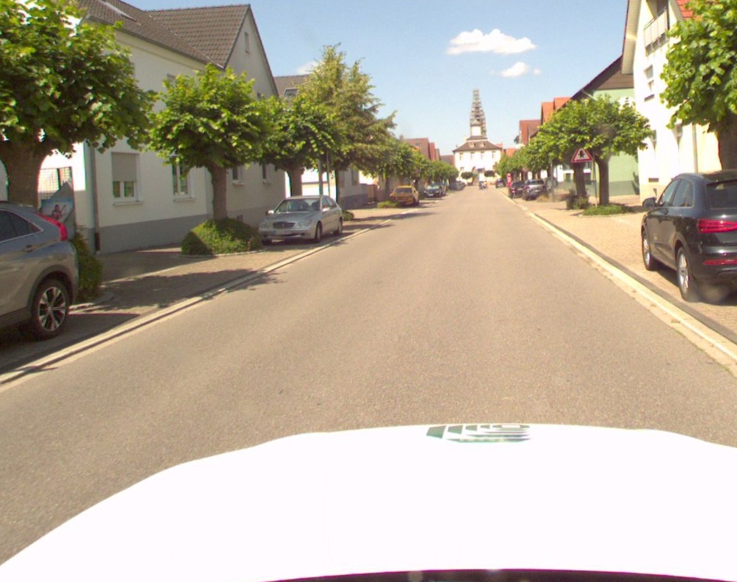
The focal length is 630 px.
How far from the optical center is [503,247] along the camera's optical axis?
47.4 ft

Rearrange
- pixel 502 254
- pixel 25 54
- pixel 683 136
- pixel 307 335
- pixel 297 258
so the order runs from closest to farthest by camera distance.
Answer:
pixel 307 335 < pixel 25 54 < pixel 502 254 < pixel 297 258 < pixel 683 136

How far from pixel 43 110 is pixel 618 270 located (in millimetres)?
8792

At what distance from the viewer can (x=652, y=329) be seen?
635cm

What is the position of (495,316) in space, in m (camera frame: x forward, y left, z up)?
(7.24, -1.48, -0.29)

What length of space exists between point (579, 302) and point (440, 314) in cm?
190

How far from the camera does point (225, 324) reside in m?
8.29

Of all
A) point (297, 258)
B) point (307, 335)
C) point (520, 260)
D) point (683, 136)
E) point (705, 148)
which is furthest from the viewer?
point (683, 136)

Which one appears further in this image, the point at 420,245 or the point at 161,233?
the point at 161,233

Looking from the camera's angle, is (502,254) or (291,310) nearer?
(291,310)

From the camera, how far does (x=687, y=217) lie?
23.2ft

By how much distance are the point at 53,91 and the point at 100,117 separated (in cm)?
77

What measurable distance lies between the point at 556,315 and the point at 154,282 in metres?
8.26

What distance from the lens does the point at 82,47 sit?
924 cm

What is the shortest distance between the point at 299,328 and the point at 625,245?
870 centimetres

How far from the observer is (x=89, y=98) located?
9563 millimetres

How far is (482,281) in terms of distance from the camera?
9.92m

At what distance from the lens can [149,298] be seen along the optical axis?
10.7 meters

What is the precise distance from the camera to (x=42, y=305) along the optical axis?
26.7 feet

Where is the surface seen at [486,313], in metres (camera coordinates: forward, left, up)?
(7.42, -1.41, -0.26)

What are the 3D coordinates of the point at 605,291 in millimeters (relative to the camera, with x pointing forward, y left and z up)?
(8519, -3307, -31)

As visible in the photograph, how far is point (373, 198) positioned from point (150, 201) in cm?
3970

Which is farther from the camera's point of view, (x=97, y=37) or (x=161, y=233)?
(x=161, y=233)
